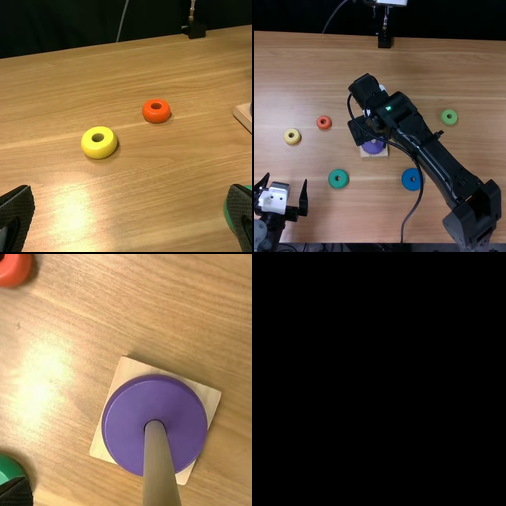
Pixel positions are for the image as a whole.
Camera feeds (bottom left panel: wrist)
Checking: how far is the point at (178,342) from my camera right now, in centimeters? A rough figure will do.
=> 22 cm or so.
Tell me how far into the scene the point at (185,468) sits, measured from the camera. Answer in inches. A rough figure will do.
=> Approximately 8 in.
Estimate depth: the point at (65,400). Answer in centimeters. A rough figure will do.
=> That's 23 cm.
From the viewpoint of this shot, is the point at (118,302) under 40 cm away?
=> yes
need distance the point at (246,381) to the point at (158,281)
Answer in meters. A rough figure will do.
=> roughly 0.11 m
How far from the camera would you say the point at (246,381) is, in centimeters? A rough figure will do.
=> 22 cm.
